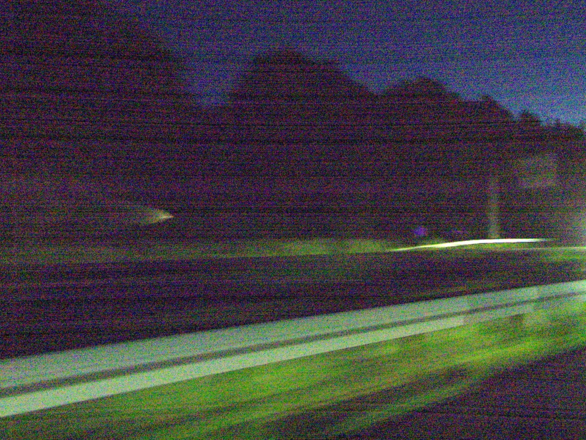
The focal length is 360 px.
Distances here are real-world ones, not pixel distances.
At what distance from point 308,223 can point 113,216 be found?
1443 centimetres

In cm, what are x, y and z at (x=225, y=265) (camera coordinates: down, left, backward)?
(187, 287, -1570)

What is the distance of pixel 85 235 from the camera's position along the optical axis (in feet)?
72.2

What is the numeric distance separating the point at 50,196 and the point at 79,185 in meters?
1.83

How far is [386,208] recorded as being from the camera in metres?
34.0

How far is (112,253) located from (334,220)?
57.8 feet

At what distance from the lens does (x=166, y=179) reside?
2515 cm

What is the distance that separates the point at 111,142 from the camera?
22984mm

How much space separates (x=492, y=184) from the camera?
125 feet

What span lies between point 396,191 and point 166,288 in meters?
32.0

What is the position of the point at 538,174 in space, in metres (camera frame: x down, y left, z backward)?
(-4.38, -24.47, -34.51)

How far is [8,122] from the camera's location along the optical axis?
2209cm

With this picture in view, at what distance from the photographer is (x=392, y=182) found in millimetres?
34753

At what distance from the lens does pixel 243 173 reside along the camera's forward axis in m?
27.6

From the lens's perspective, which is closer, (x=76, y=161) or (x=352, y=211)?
(x=76, y=161)

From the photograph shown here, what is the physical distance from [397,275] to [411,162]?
118 feet

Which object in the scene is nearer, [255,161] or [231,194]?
[231,194]

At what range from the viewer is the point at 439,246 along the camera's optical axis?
3074 cm

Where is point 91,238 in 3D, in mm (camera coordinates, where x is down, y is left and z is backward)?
(1020, 11745, -21885)

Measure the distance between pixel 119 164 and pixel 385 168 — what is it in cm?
2139

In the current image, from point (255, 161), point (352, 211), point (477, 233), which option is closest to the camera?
point (255, 161)

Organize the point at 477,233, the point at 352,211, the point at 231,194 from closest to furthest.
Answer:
the point at 231,194 → the point at 352,211 → the point at 477,233

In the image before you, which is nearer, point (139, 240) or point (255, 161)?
point (139, 240)
